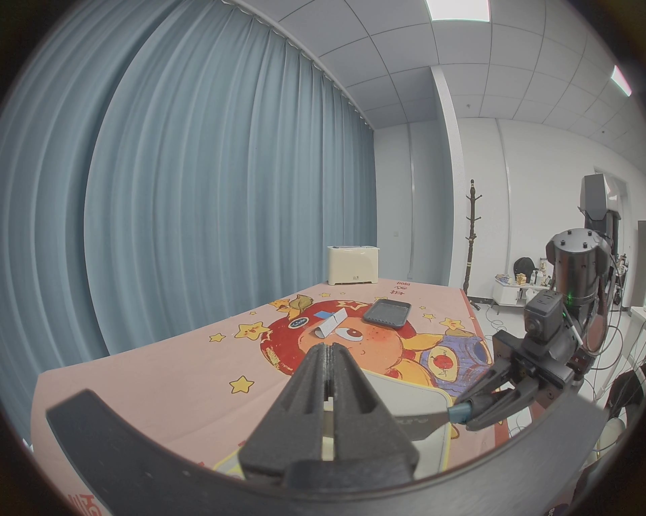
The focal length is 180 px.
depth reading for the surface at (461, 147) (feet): 3.9
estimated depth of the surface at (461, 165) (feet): 4.0
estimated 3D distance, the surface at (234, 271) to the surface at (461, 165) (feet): 6.7
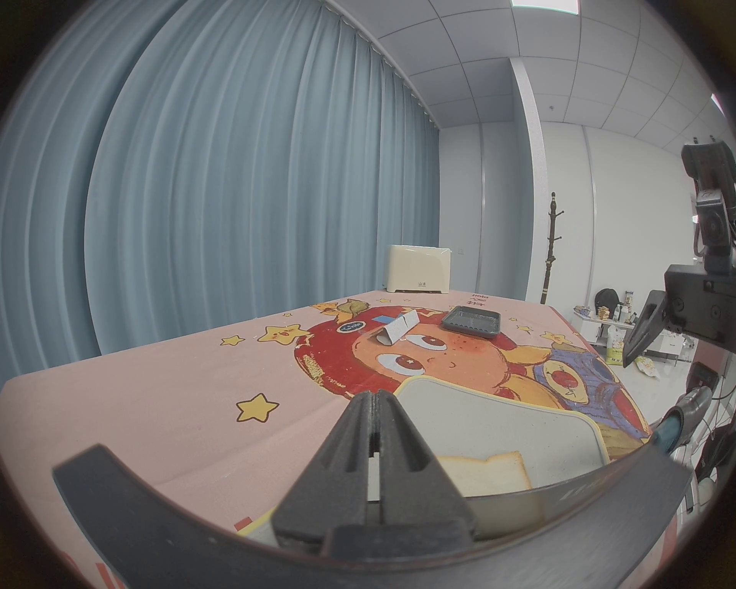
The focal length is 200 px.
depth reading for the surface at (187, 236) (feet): 1.9
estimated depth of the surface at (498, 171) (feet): 6.8
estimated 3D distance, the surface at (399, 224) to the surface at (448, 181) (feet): 4.8
